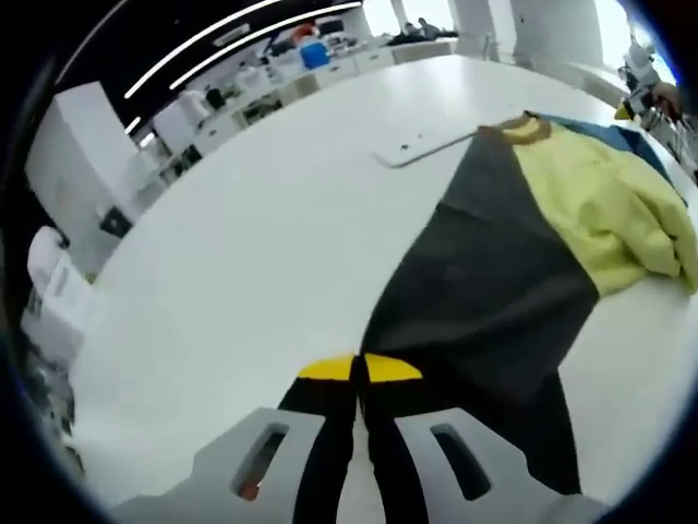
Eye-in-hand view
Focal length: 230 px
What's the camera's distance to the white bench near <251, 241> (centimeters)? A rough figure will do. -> 22 centimeters
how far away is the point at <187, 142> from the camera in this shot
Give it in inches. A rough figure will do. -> 54 inches
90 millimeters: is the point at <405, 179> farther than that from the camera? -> yep
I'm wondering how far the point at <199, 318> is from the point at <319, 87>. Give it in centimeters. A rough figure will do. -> 206 centimeters
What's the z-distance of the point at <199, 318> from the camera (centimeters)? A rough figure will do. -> 18 centimeters
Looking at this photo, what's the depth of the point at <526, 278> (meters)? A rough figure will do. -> 0.11 meters
